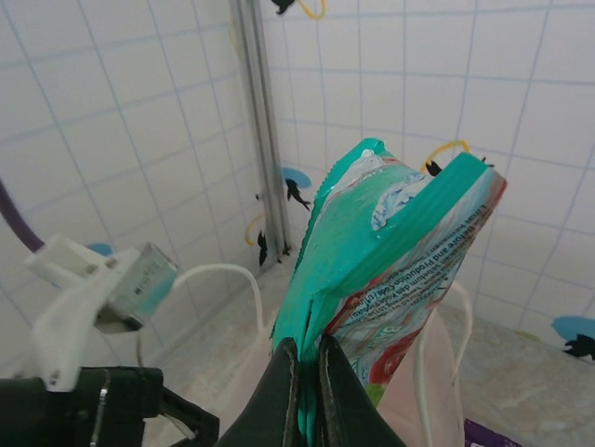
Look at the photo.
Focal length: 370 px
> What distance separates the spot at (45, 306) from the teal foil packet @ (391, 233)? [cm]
53.8
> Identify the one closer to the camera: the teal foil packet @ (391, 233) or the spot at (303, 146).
teal foil packet @ (391, 233)
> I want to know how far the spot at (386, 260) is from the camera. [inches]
3.4
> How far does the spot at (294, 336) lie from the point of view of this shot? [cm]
9.3
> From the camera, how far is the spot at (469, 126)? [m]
0.480
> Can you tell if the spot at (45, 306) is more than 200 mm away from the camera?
Yep.
